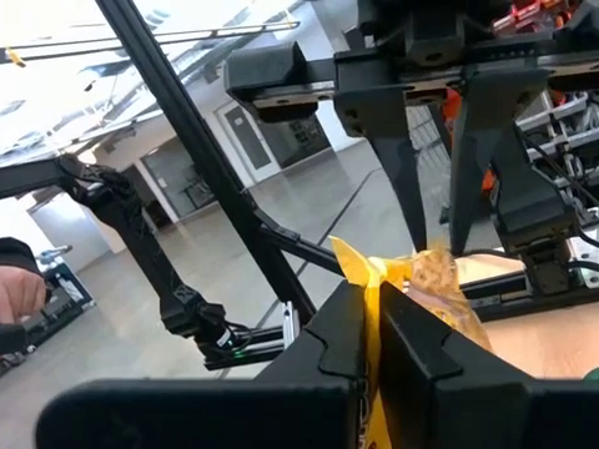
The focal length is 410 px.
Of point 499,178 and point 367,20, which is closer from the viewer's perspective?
point 367,20

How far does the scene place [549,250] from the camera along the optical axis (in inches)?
17.96

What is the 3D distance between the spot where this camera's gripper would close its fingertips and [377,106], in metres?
0.093

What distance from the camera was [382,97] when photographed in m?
0.166

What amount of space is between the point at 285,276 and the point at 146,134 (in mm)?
4919

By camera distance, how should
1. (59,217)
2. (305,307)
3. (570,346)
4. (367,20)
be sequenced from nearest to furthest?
(367,20) < (570,346) < (305,307) < (59,217)

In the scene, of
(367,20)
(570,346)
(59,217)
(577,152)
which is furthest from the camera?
(59,217)

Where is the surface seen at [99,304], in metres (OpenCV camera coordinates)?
(-2.588, 1.045, 5.360)

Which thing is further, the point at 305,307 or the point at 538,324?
the point at 305,307

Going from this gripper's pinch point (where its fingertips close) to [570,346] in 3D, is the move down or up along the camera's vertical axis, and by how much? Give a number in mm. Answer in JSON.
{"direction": "down", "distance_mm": 115}

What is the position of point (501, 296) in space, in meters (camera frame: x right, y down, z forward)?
(0.271, 0.097, 0.525)

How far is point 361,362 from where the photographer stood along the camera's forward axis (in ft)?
0.211

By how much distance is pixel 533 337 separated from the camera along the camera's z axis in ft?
1.508

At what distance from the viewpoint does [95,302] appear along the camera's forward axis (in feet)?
17.720

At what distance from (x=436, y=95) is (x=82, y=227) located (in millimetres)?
5591

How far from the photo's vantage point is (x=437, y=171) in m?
2.745

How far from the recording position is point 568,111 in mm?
1739

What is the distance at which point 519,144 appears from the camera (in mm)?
434

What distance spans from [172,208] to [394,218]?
3011 mm

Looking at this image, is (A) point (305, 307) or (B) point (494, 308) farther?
(A) point (305, 307)

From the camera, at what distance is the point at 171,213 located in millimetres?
5152

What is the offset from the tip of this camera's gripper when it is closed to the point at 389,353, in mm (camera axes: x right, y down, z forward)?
(1, 6, -30)

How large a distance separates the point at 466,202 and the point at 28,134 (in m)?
5.164

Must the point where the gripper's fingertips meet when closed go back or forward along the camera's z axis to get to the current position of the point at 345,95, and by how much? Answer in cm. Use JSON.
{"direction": "forward", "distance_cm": 5.9}

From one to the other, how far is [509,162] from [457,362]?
0.442 m

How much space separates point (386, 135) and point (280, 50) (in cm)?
5.8

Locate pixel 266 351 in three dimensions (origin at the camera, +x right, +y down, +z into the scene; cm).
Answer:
(-5.9, 23.2, 74.1)
